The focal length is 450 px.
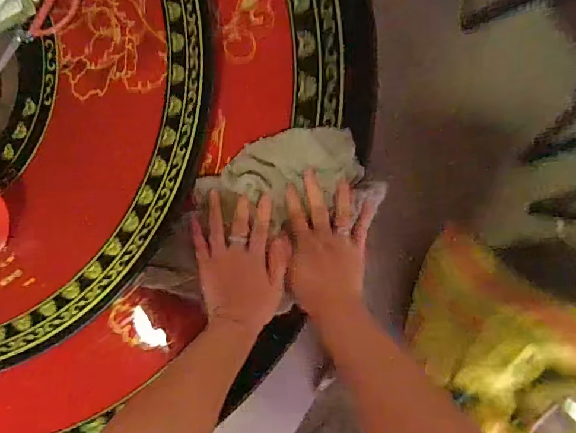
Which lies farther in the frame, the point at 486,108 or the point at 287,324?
the point at 486,108

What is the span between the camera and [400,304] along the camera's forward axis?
122.6 cm

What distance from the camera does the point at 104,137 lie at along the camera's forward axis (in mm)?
498

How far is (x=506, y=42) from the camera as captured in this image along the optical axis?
1257mm

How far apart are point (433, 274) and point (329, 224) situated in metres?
0.732

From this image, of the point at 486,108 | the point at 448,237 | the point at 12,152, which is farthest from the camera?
the point at 486,108

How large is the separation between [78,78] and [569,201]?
114.5 centimetres

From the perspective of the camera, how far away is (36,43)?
0.470m

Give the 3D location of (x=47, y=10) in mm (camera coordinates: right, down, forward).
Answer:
(-276, -238, 464)

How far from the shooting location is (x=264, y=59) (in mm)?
548

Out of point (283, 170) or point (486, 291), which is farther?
point (486, 291)

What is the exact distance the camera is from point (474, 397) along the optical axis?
0.963m

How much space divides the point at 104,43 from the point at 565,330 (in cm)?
88.8

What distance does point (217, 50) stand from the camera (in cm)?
53.7

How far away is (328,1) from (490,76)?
905 mm

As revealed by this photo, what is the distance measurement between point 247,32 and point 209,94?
0.283ft

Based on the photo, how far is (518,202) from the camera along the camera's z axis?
4.385ft

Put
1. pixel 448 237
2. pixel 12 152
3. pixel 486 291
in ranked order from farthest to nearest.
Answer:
pixel 448 237 → pixel 486 291 → pixel 12 152

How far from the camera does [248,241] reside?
1.719 ft

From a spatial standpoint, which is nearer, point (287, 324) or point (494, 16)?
point (287, 324)

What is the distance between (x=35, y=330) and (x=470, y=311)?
2.871 feet

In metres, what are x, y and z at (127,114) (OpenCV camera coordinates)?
(-0.188, -0.120, 0.499)

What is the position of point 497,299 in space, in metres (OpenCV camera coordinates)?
(0.402, 0.162, 1.029)
